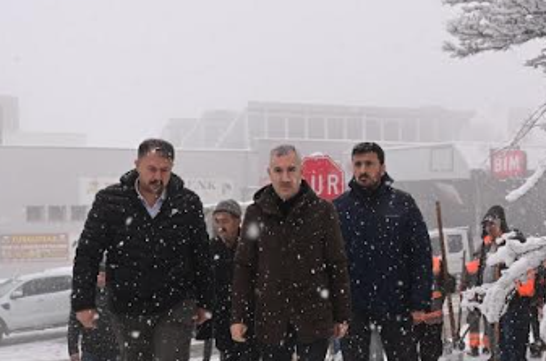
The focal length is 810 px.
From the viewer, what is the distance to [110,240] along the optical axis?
479 centimetres

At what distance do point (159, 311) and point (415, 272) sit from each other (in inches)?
66.8

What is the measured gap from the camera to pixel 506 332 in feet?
23.8

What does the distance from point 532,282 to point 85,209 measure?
3249 cm

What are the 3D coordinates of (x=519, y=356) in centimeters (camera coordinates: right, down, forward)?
(218, 157, 717)

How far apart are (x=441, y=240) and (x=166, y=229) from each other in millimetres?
4833

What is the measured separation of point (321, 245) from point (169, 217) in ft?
3.04

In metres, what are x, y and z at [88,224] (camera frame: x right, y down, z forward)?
(-1.09, 0.26, 4.76)

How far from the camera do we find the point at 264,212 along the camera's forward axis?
15.4ft

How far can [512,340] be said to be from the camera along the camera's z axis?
7.20 meters

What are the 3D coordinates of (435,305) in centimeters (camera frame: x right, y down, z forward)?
(149, 116, 748)

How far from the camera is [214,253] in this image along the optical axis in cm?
656

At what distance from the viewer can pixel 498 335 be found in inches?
302

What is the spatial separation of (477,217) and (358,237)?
2882 cm

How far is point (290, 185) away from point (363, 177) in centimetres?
90

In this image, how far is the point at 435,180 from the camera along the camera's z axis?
3405 cm

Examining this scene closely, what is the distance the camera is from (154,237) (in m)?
4.74

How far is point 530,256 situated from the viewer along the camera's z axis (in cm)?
561
